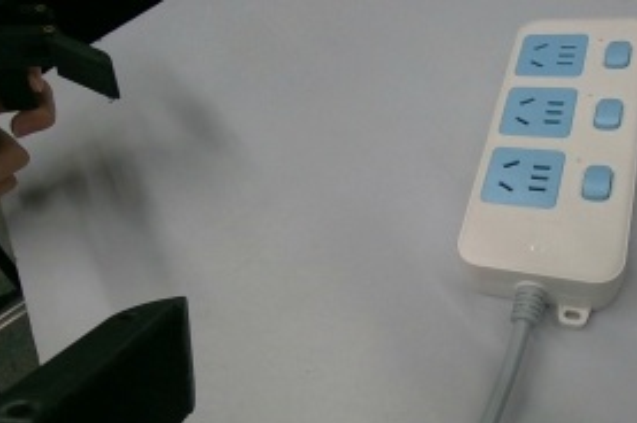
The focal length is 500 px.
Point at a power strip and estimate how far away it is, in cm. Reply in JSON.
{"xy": [550, 205], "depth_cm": 22.3}
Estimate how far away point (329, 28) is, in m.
0.383
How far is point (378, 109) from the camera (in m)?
0.326
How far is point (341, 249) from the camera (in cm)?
27.8
